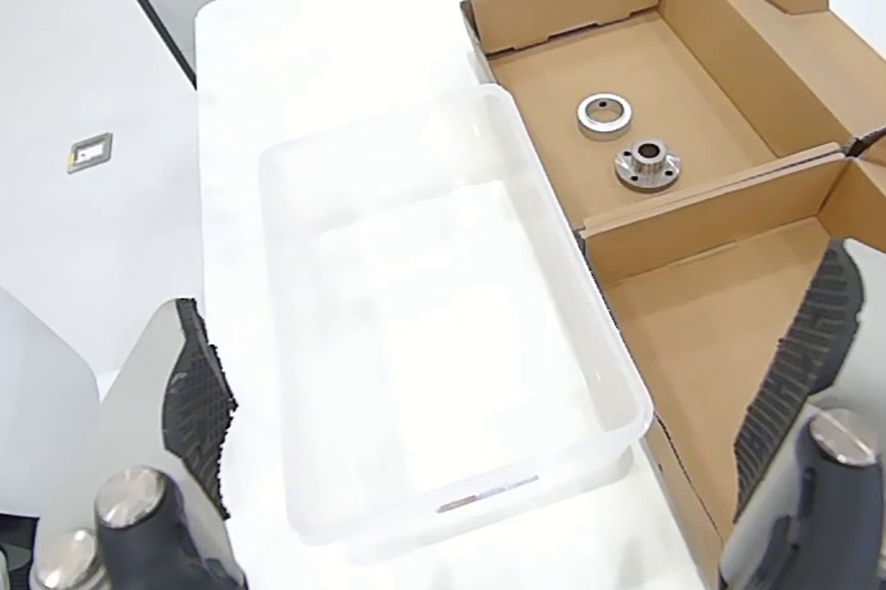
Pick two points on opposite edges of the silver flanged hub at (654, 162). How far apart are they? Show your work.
True size ~ 5.4 cm
Edges: (617, 175), (677, 155)
Apparent size = sqrt((677 - 617)**2 + (175 - 155)**2) = 63 px
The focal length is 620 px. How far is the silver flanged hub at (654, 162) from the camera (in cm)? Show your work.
Distance = focal length * true size / apparent size = 620 * 5.4 / 63 = 53.1 cm
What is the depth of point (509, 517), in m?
0.396
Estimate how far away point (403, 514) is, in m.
0.331
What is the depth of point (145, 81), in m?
1.702
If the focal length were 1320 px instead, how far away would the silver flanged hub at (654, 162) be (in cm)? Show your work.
Distance = focal length * true size / apparent size = 1320 * 5.4 / 63 = 113.1 cm
